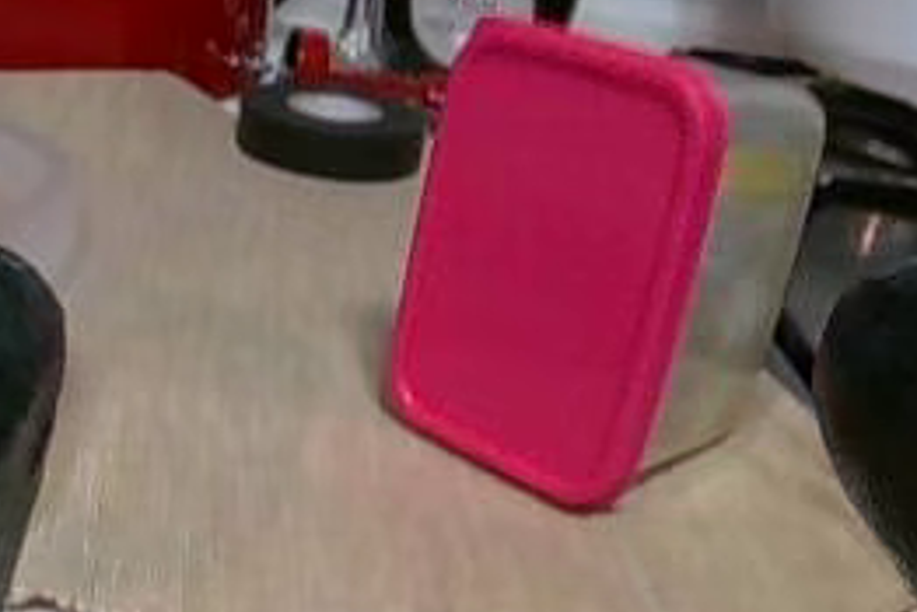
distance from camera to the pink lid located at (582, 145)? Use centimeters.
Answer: 28.9
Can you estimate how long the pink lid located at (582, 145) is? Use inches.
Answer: 3.7
